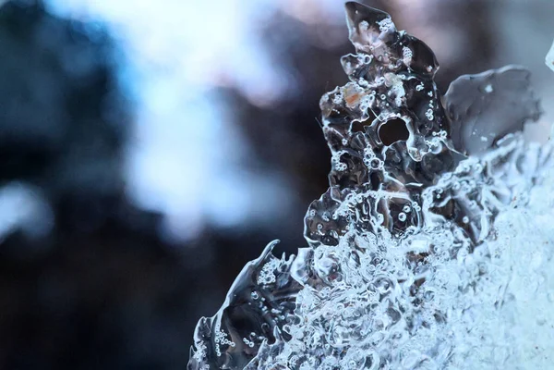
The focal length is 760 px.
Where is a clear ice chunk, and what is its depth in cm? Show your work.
Pixel: (489, 107)
Edge pixels: (452, 130), (529, 81)
Size in the image = sqrt((529 - 452)**2 + (130 - 81)**2) = 91 px
True size ~ 2.2 cm
Depth = focal length * true size / size in the image = 760 * 2.2 / 91 = 18.4 cm
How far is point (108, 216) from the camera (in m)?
0.20
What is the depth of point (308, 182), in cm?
19.7
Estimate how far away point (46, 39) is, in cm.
21.0
